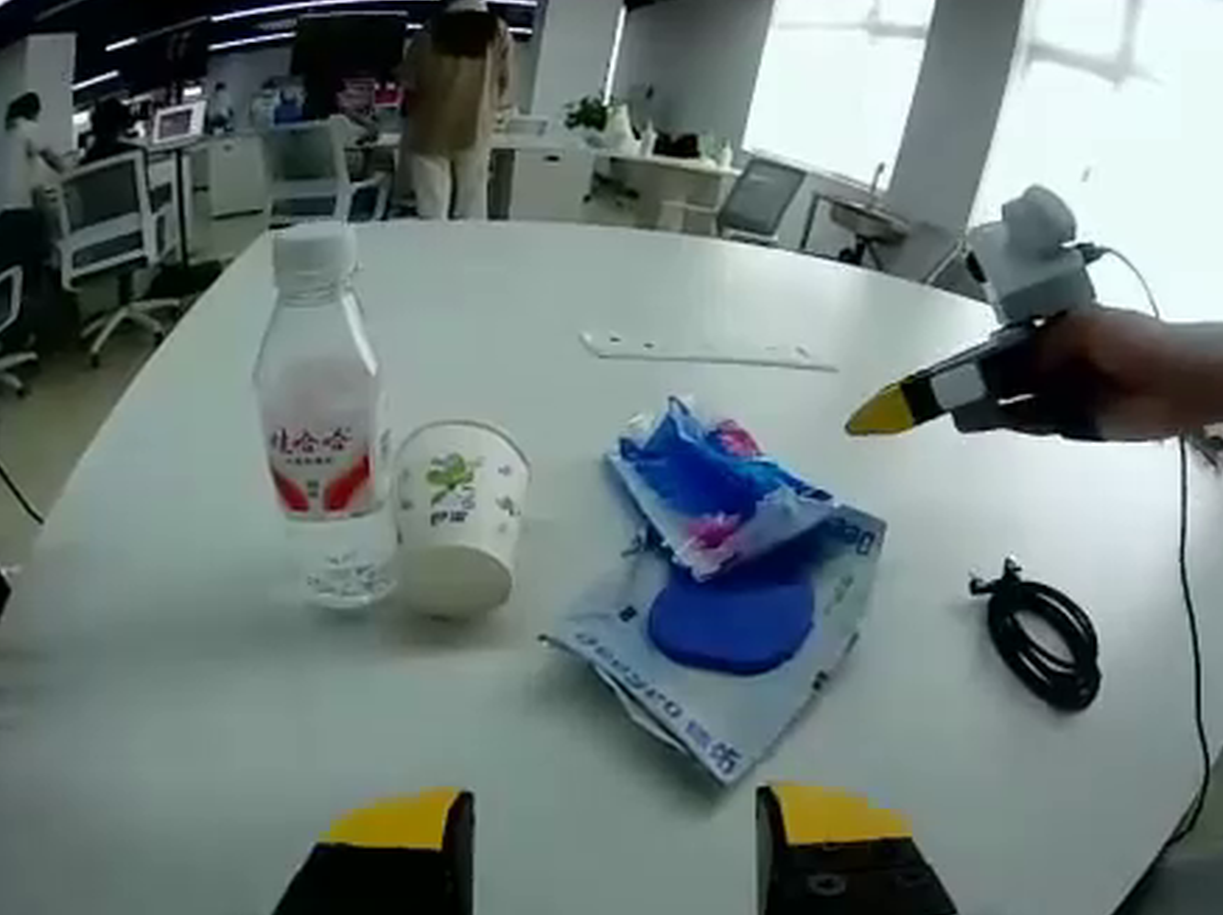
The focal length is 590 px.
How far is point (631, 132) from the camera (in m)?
2.801
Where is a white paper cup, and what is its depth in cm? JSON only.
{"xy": [460, 519], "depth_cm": 25.0}
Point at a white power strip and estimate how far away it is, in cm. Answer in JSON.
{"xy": [706, 351], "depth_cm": 58.0}
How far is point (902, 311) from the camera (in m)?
0.956
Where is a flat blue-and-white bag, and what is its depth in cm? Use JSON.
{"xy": [717, 647], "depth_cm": 27.5}
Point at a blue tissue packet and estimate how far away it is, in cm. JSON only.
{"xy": [706, 485], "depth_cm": 33.9}
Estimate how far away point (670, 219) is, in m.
3.176
